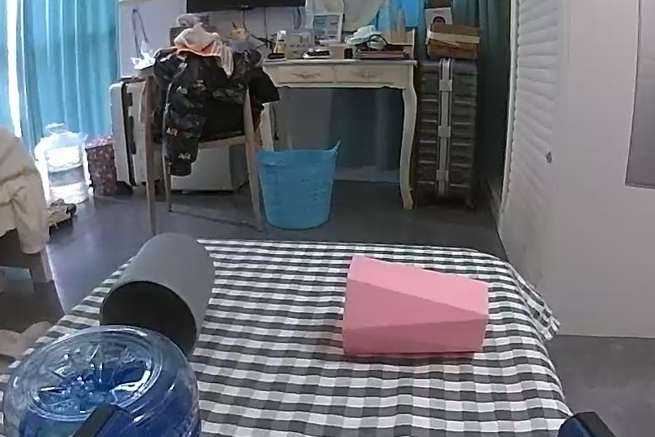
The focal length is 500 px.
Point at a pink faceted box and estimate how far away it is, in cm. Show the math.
Pixel: (401, 308)
Edge pixels: (346, 304), (487, 316)
Apparent size = sqrt((487 - 346)^2 + (316 - 304)^2) = 142 px
Actual size: about 9.5 cm
Depth = focal length * actual size / apparent size = 500 * 9.5 / 142 = 33.5 cm
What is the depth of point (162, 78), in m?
1.69
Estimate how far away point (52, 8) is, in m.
2.84
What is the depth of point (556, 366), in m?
1.20
